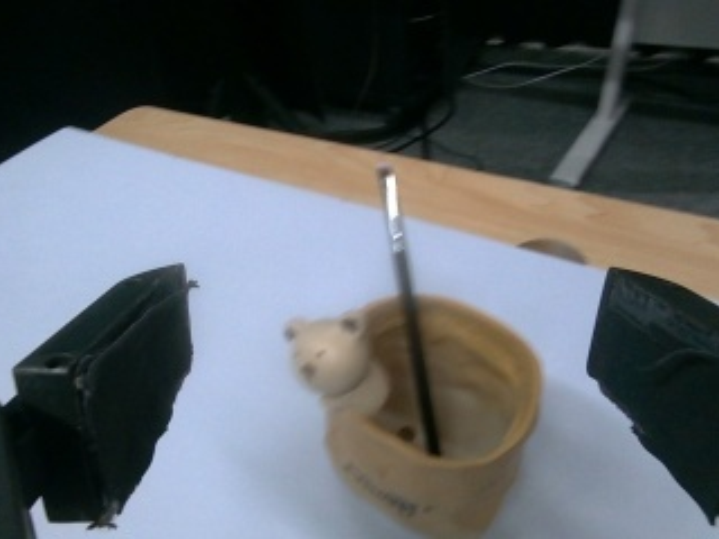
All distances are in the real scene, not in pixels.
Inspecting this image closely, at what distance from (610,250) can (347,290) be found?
0.586ft

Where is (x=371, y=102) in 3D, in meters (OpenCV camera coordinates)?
(0.038, -0.534, 1.559)

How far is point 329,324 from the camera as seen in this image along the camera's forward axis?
16.1 centimetres

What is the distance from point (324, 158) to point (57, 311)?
0.867ft

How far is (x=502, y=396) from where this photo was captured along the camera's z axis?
205 millimetres

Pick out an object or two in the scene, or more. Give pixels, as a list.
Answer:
- cup (450, 439)

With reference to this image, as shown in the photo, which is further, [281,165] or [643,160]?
[643,160]

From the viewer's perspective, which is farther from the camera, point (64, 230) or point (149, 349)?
point (64, 230)

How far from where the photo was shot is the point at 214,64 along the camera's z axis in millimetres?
1426

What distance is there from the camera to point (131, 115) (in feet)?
2.010

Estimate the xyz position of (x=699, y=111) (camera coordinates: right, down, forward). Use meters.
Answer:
(1.060, -0.495, 1.554)

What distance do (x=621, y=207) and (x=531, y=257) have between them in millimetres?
105

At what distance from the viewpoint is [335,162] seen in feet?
1.526

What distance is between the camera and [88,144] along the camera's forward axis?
1.728 ft

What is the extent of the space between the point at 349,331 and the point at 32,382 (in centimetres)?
10.5

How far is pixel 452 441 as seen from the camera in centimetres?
22.7

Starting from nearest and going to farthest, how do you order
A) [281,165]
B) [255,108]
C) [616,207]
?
[616,207] < [281,165] < [255,108]

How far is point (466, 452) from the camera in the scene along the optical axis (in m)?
0.225
